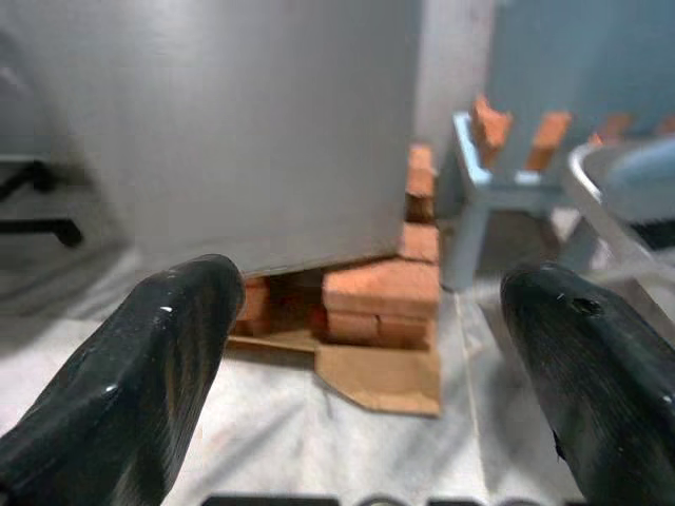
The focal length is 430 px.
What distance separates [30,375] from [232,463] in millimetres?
501

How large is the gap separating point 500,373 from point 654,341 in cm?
86.7

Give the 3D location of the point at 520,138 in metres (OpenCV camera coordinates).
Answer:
(0.298, -0.188, 0.704)

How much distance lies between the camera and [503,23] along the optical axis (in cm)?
55.4

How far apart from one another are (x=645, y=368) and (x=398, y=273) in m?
0.734

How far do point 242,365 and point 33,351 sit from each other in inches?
18.94

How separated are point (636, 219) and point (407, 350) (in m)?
0.460

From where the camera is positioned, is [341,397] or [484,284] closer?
[341,397]

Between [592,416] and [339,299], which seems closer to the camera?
[592,416]

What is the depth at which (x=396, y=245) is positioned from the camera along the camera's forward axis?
0.789 metres

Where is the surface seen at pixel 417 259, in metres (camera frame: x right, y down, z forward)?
(0.147, 0.012, 0.809)

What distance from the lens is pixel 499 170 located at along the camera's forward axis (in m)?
0.773

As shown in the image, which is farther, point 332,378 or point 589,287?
point 332,378

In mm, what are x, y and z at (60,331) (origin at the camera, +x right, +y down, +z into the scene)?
(-639, 180, 993)

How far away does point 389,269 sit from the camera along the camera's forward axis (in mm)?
799

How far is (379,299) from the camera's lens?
0.768 m

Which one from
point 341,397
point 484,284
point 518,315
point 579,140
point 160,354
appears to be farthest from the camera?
point 484,284

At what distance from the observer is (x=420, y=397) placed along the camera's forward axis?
31.38 inches

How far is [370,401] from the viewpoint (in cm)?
80.3

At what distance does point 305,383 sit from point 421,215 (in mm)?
436

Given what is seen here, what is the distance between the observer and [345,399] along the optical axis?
0.839 metres

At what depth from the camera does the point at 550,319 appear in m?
0.080

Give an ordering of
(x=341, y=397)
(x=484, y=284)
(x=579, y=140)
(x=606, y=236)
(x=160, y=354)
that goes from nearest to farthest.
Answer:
(x=160, y=354) < (x=606, y=236) < (x=579, y=140) < (x=341, y=397) < (x=484, y=284)
